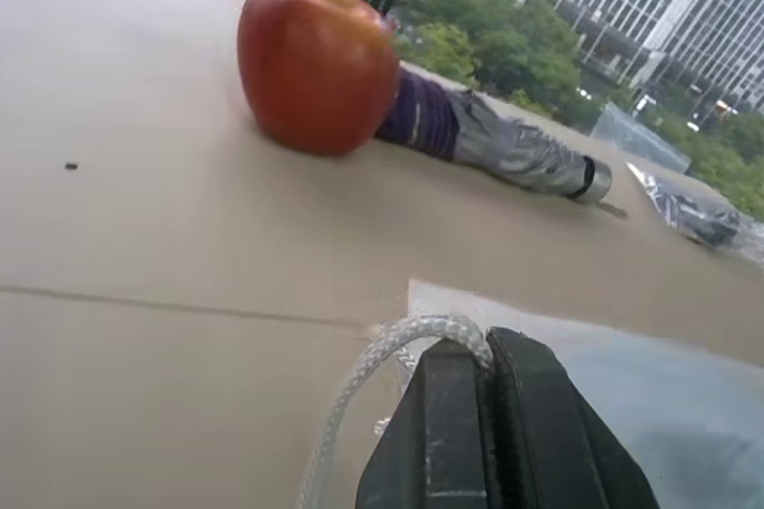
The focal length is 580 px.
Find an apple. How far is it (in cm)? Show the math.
Location: (317, 62)
Edges: (238, 65), (398, 65)
Size in pixels = 398 - 238 = 160 px
Physical size ≈ 7.7 cm
Depth = focal length * physical size / size in pixels = 580 * 7.7 / 160 = 27.9 cm
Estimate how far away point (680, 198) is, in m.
0.556
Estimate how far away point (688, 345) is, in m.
0.337
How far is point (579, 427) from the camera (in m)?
0.068
